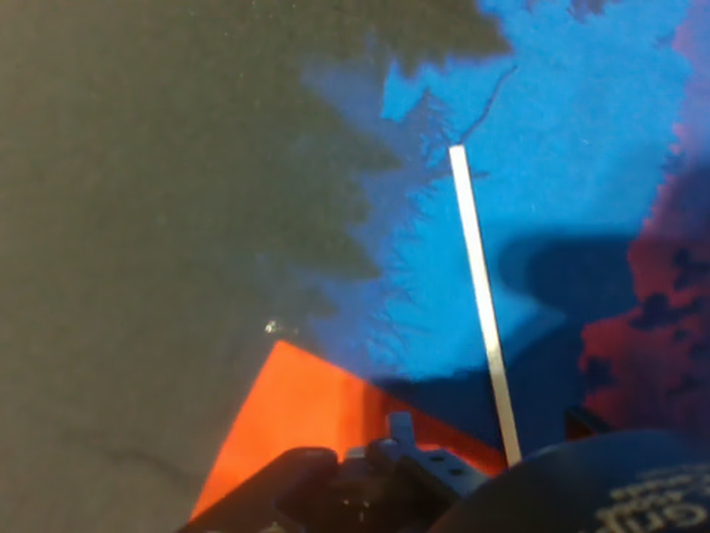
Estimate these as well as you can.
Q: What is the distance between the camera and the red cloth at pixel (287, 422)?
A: Around 277 millimeters
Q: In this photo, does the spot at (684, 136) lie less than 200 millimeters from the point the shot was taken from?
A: Nope
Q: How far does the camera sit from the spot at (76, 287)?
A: Around 282 millimeters
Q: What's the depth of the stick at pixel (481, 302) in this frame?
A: Around 277 millimeters
